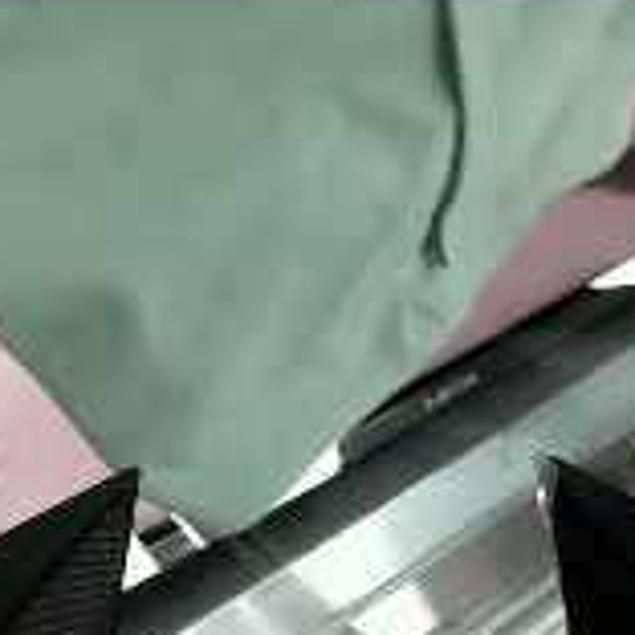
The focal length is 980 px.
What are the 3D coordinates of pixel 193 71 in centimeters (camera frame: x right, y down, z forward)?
(-3.4, -6.8, 27.2)

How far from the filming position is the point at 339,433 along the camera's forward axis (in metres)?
0.358

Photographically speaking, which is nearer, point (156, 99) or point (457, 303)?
point (156, 99)

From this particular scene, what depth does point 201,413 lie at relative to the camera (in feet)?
1.026

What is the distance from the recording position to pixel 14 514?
0.282 meters

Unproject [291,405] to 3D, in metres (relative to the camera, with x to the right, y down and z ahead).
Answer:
(-0.009, 0.030, 0.336)

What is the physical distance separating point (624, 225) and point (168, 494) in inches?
8.84

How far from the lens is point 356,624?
382 mm

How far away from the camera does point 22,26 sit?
9.60 inches

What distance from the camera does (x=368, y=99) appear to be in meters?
0.310

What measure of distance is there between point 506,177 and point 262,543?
0.524 feet

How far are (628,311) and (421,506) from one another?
5.32 inches

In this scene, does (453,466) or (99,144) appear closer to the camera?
(99,144)

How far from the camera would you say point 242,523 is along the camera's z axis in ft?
1.126

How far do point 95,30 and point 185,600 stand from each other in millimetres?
187

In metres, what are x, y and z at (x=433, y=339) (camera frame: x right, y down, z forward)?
(0.044, 0.008, 0.367)

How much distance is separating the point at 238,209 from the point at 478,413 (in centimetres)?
15.0

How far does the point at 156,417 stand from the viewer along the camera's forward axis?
302mm

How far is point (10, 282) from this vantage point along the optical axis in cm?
26.1

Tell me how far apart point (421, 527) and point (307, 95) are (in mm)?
180
